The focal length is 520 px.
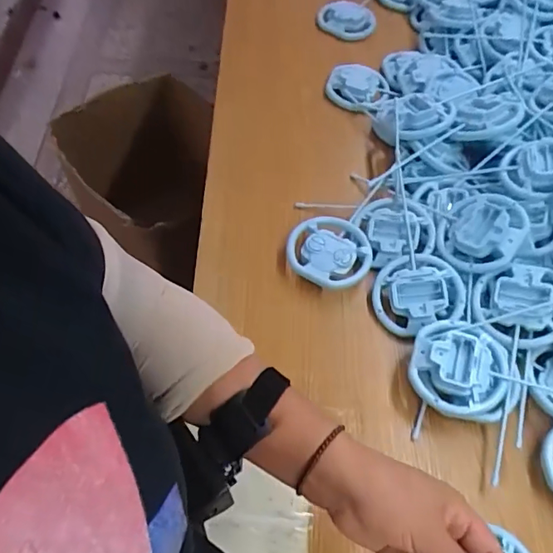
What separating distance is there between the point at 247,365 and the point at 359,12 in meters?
0.85

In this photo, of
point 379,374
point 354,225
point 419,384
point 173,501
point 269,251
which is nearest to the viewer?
point 173,501

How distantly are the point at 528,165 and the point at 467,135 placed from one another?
3.82 inches

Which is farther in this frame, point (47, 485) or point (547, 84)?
point (547, 84)

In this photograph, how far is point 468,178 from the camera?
2.286 ft

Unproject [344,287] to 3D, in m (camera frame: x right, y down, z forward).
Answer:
(0.081, 0.013, 0.621)

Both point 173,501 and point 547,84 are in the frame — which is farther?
point 547,84

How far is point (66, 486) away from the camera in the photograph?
0.18 meters

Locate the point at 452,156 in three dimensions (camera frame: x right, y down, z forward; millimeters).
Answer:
(252, -171, 737)

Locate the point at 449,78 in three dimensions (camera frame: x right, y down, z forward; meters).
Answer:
(0.266, -0.305, 0.795)

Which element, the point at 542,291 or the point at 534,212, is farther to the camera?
the point at 534,212

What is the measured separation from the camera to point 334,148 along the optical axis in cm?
93.0

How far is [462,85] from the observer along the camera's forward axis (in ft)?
2.53

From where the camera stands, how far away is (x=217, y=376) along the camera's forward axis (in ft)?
1.19

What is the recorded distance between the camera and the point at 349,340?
2.050 ft

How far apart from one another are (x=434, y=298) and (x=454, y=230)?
0.327 feet

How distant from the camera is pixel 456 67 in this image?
0.81 meters

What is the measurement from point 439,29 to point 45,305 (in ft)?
2.63

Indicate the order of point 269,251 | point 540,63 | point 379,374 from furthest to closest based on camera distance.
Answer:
point 269,251 > point 540,63 > point 379,374

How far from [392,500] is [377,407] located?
285 millimetres

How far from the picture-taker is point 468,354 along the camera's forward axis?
0.54 m

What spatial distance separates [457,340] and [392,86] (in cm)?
52.1

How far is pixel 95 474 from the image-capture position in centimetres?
18.5
